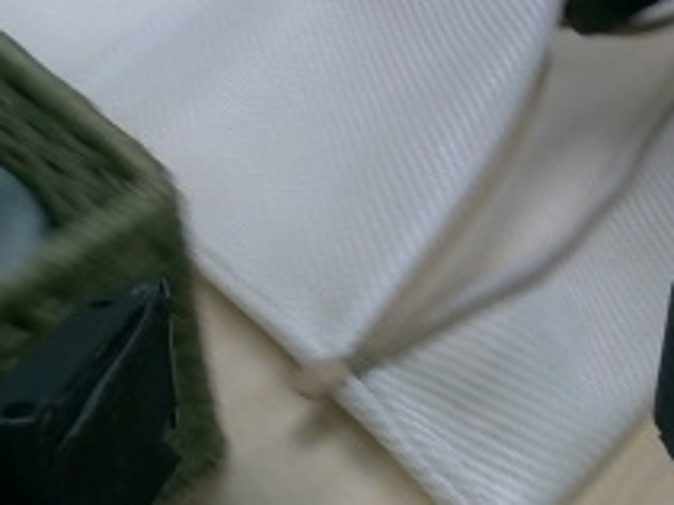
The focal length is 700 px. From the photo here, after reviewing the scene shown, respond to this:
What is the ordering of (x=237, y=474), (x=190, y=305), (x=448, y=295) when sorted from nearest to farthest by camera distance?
(x=190, y=305) → (x=237, y=474) → (x=448, y=295)

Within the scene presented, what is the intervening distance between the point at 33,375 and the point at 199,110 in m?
0.244

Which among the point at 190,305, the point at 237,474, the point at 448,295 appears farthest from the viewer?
the point at 448,295

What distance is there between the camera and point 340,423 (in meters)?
0.230

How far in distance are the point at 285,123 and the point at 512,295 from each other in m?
0.123

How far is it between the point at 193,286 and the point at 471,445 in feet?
0.392

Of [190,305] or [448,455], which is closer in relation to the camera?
[190,305]

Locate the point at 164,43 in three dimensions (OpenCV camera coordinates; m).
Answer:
(-0.079, -0.096, 0.324)

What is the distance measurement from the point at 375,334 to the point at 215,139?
11.1cm

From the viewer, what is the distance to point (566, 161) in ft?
1.022

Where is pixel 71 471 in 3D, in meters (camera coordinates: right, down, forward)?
(-0.026, 0.022, 0.068)

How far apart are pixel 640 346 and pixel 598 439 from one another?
46mm

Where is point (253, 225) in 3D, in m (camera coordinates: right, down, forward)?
(-0.032, -0.010, 0.275)

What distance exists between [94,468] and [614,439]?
0.206 metres

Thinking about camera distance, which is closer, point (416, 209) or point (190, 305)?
point (190, 305)

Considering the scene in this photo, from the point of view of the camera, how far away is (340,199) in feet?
0.939

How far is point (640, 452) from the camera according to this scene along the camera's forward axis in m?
0.232

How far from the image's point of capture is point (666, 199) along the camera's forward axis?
303 millimetres

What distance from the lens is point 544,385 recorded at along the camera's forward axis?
0.241 meters

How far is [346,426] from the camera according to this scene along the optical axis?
0.752ft

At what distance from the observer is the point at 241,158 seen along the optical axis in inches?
11.53

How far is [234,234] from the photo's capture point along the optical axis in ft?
0.890
